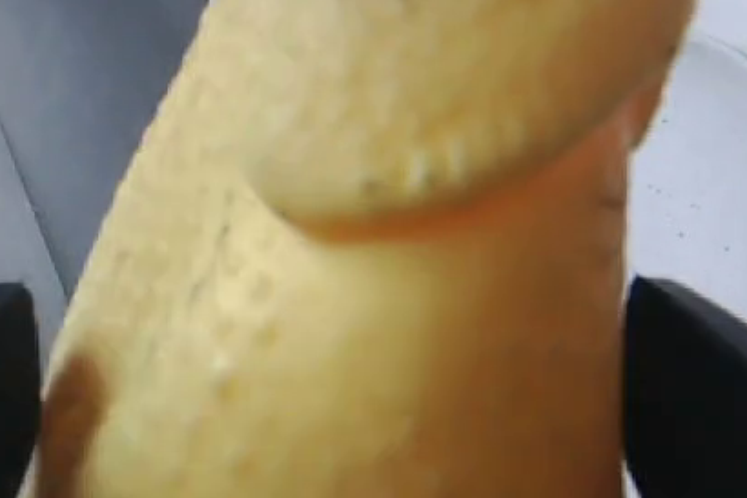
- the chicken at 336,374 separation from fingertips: 4 centimetres
